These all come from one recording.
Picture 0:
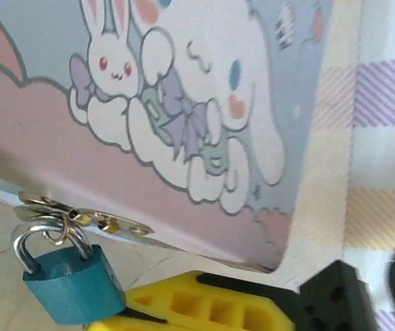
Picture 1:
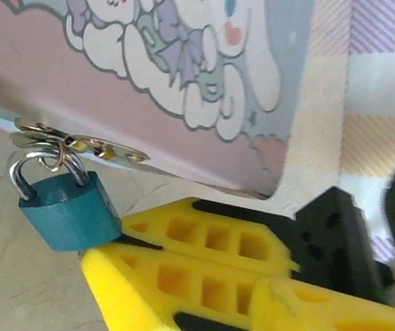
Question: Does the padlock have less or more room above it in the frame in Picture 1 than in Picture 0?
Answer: less

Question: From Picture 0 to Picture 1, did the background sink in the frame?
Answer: no

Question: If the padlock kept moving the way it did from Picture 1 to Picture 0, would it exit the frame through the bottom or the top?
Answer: the bottom

